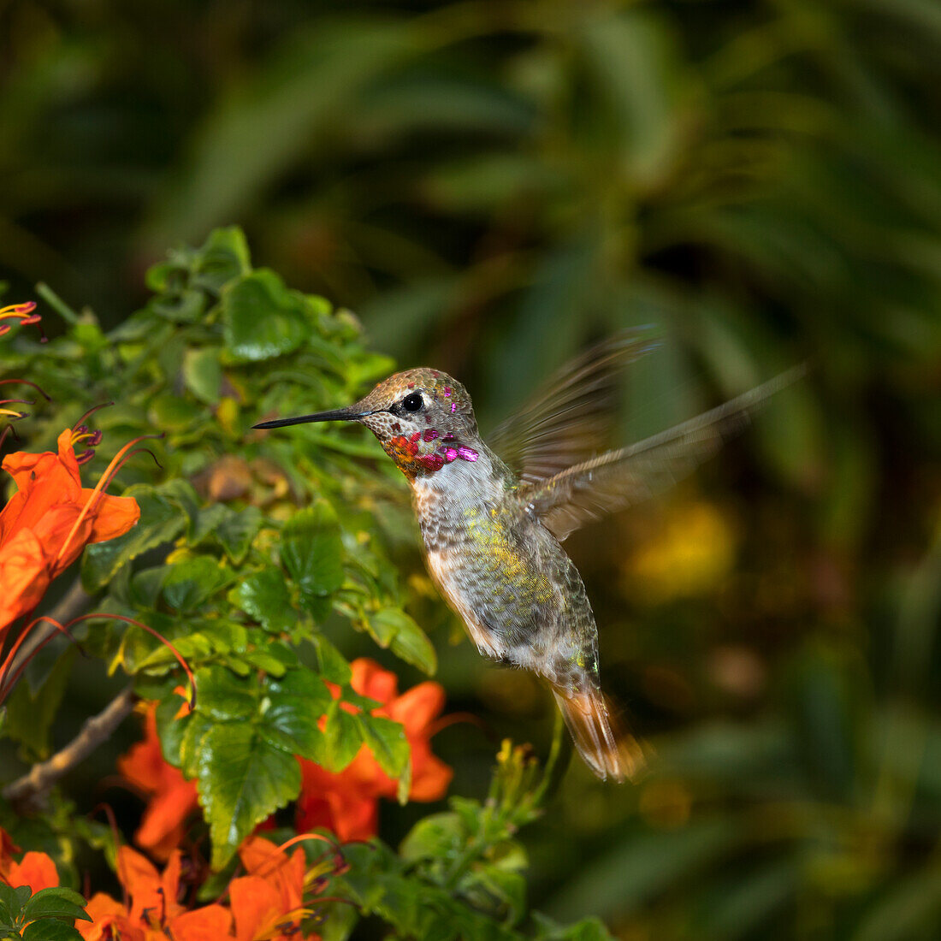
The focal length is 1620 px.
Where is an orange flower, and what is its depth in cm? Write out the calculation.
Position in the image: (364, 772)
Edge pixels: (328, 827), (429, 683)
Apparent size = sqrt((429 - 328)^2 + (827 - 683)^2) = 176 px
Physical size: about 3.2 cm
Distance from the camera = focal length * physical size / apparent size = 1620 * 3.2 / 176 = 29.5 cm
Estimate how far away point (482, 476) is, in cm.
26.4
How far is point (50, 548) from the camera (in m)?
0.23
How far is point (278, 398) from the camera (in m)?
0.28
